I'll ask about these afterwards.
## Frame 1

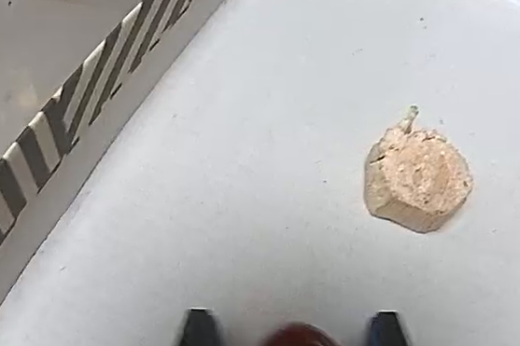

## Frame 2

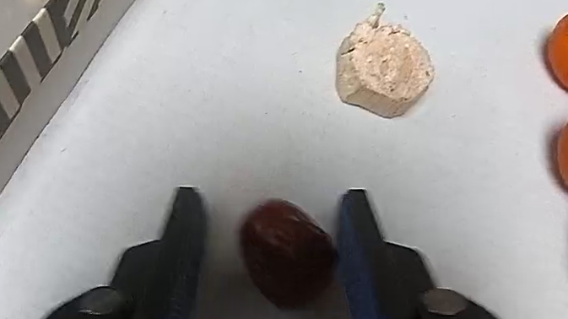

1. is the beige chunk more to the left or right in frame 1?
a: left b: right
b: right
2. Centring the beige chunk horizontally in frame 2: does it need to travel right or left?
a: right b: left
b: left
